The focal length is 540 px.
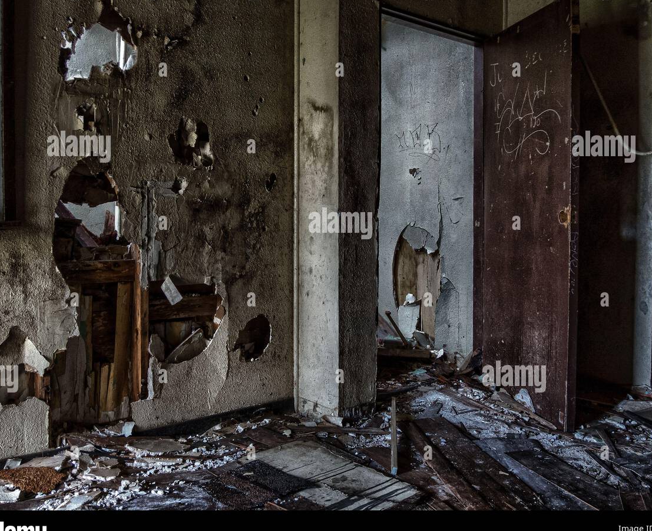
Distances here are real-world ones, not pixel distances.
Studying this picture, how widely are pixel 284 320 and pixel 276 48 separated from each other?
5.42 feet

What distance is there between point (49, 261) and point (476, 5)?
10.6 feet

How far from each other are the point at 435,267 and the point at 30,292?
3239mm

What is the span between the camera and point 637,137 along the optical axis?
3.57 metres

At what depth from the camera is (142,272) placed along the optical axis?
282cm

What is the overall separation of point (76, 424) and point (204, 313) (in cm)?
82

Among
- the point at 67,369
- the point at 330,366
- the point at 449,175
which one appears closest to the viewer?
the point at 67,369

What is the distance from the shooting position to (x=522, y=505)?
2243mm

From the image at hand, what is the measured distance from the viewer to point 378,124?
130 inches

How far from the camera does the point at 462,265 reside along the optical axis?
4.37 m

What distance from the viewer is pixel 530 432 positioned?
10.00 ft

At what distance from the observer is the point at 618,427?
3080mm

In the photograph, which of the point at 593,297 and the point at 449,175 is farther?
the point at 449,175

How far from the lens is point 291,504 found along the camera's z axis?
225cm

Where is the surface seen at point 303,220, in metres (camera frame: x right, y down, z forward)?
(-0.14, -0.28, 3.33)

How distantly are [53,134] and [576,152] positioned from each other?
2.69m

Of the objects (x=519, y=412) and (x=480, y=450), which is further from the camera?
(x=519, y=412)

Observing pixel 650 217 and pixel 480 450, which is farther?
pixel 650 217

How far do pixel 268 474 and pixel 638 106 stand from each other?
3271 millimetres

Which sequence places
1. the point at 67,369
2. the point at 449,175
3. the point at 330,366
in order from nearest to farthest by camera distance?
the point at 67,369 → the point at 330,366 → the point at 449,175

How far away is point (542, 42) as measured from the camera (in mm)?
3198

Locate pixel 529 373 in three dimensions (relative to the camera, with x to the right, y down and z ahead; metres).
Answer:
(1.27, 0.67, 3.36)

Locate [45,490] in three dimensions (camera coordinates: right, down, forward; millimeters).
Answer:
(-1176, 944, 2328)
